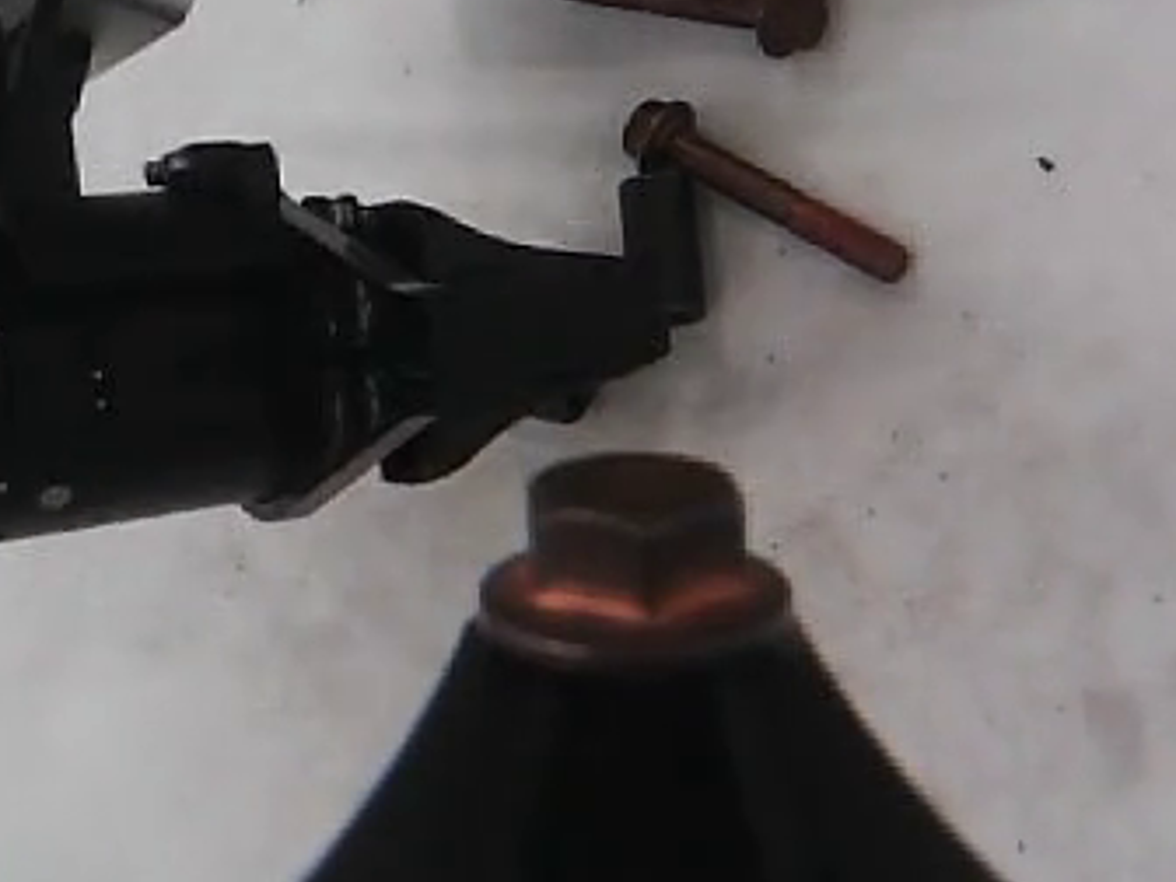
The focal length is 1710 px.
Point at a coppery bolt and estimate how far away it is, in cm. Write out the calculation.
Position in the image: (635, 572)
Opposite edges: (637, 456), (637, 663)
Span in pixels = 663 − 456 = 207 px
True span ≈ 1.3 cm
Distance from the camera = focal length × true span / span in pixels = 1710 × 1.3 / 207 = 10.7 cm
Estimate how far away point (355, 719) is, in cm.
42.9
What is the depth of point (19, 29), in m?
0.29
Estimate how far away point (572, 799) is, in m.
0.10
